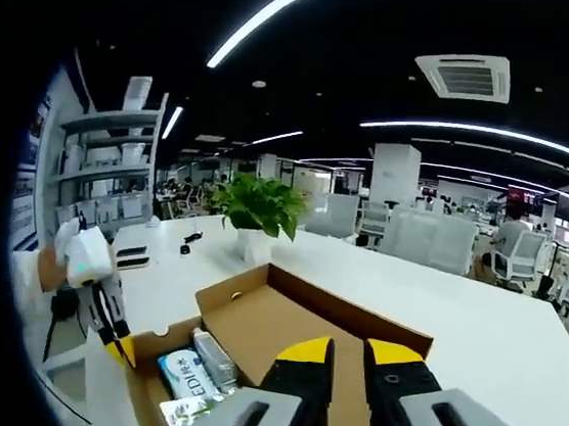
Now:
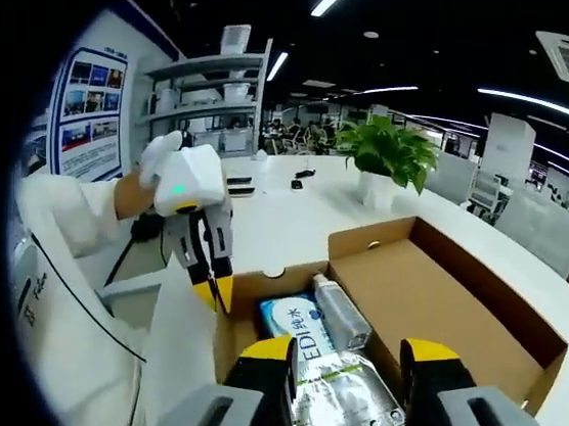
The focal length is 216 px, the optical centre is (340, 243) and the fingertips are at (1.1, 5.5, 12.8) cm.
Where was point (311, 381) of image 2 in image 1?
[193, 414]
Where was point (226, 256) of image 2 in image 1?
[122, 319]
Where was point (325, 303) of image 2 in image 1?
[201, 351]
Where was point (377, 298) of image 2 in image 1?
[241, 340]
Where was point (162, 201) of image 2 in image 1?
[72, 277]
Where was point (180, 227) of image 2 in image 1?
[87, 297]
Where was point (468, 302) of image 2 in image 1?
[322, 328]
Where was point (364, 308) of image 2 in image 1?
[230, 350]
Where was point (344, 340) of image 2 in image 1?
[219, 378]
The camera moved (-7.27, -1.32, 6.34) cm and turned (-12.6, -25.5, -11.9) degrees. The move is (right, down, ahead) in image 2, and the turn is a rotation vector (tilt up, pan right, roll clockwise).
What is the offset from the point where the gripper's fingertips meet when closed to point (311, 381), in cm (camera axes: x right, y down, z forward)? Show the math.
Same point in image 1: (193, 414)
Lens distortion: too large to triangulate
Depth by eye ≈ 16.9 cm
Right of the camera ≈ -2.7 cm
Down from the camera ≈ 12.8 cm
Offset = (right, down, depth) - fingertips = (-2.7, 12.8, 16.9) - (1.1, 5.5, 12.8) = (-3.8, 7.3, 4.1) cm
Between the fingers? no
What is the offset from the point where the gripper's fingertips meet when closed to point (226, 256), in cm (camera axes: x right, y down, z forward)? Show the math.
Same point in image 1: (122, 319)
Lens distortion: too large to triangulate
Depth by eye ≈ 21.4 cm
Right of the camera ≈ -12.6 cm
Down from the camera ≈ 1.5 cm
Offset = (right, down, depth) - fingertips = (-12.6, 1.5, 21.4) - (1.1, 5.5, 12.8) = (-13.7, -4.0, 8.6) cm
Between the fingers? no
